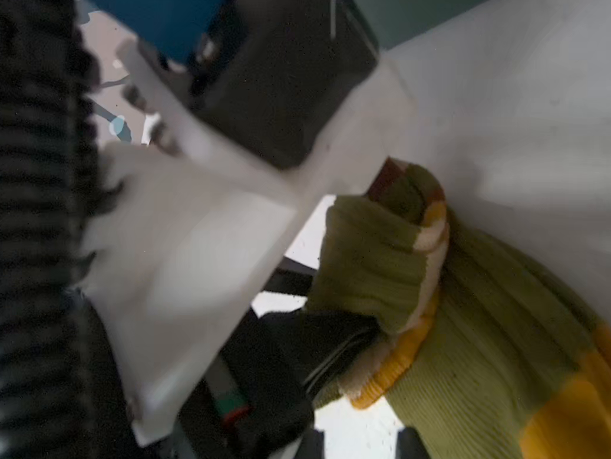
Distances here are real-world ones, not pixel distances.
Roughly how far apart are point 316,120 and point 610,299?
0.089m

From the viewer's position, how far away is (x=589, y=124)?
0.101m

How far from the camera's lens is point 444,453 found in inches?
5.15

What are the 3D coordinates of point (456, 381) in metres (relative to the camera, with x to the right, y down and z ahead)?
(0.051, 0.047, 0.127)

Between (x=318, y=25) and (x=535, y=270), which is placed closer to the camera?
(x=318, y=25)

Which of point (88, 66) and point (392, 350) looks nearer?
point (88, 66)

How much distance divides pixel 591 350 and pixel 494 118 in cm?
7.9

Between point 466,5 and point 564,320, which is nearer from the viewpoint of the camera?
point 564,320

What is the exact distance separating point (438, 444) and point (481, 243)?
6.7cm

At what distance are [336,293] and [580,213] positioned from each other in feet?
0.261

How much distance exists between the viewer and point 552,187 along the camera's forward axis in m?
0.111

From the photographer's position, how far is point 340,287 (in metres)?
0.138

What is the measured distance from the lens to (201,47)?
6.4 centimetres

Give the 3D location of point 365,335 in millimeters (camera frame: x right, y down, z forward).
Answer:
(23, 36, 146)

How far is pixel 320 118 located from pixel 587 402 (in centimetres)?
9.0

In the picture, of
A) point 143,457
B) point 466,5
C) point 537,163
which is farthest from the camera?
point 466,5

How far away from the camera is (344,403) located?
8.34 inches

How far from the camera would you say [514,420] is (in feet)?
0.352

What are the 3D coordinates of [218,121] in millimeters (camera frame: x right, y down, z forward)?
(-13, -16, 63)

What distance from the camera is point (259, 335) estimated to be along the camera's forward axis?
0.107 m

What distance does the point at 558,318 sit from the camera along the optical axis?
98 mm

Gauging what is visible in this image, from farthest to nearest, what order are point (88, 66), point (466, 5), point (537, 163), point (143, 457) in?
1. point (466, 5)
2. point (537, 163)
3. point (143, 457)
4. point (88, 66)

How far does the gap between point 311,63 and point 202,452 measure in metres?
0.074
